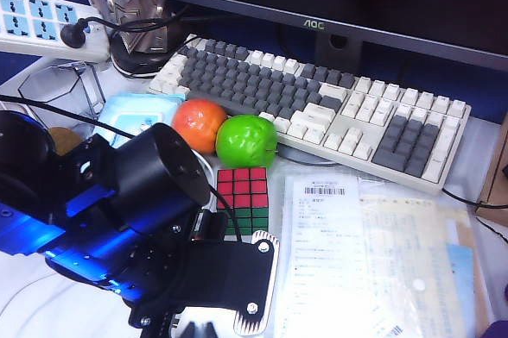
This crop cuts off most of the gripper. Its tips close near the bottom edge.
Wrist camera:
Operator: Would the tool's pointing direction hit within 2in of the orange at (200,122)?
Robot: no
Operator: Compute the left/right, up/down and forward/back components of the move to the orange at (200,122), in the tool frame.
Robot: 1.8in to the left, 4.9in down, 15.9in forward
